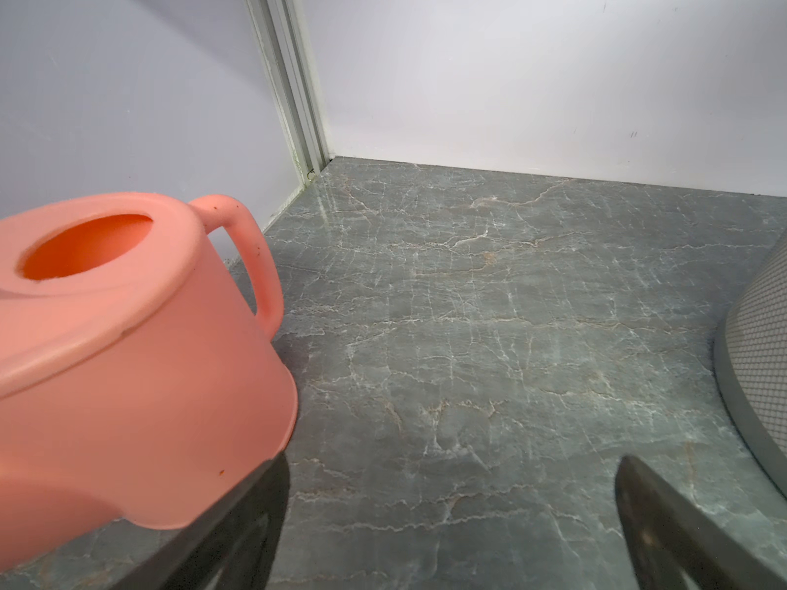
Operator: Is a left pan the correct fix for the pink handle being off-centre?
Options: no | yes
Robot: yes
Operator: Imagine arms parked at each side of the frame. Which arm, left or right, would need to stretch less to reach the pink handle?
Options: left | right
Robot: left
